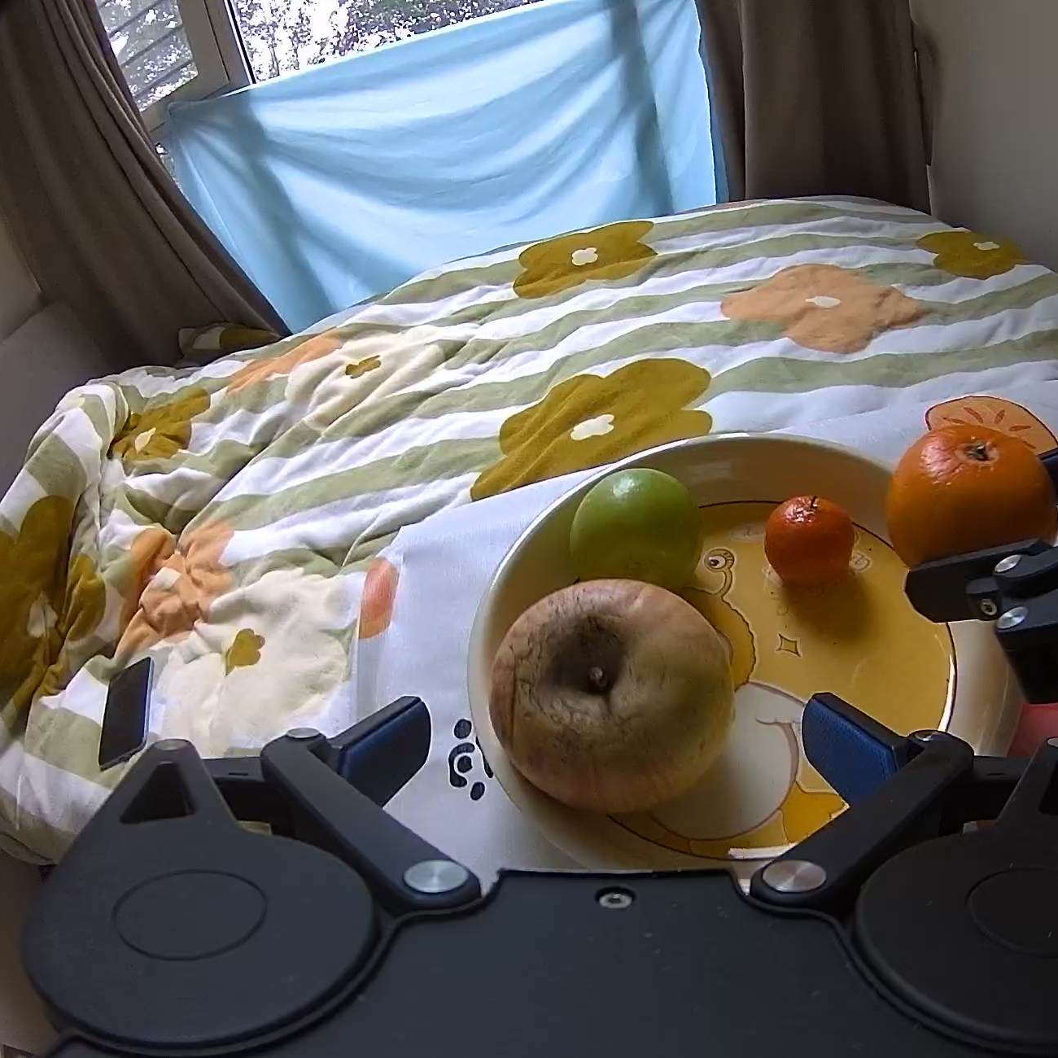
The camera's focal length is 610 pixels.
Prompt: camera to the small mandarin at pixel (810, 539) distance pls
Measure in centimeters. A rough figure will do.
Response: 22

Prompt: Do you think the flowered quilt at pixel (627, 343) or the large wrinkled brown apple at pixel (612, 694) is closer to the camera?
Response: large wrinkled brown apple

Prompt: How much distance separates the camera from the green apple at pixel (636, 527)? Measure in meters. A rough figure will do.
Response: 0.22

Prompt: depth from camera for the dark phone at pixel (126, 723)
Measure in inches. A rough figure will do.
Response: 19

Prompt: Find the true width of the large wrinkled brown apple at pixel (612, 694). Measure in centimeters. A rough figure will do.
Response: 7

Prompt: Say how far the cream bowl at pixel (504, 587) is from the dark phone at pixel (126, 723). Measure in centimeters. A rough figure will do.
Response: 57

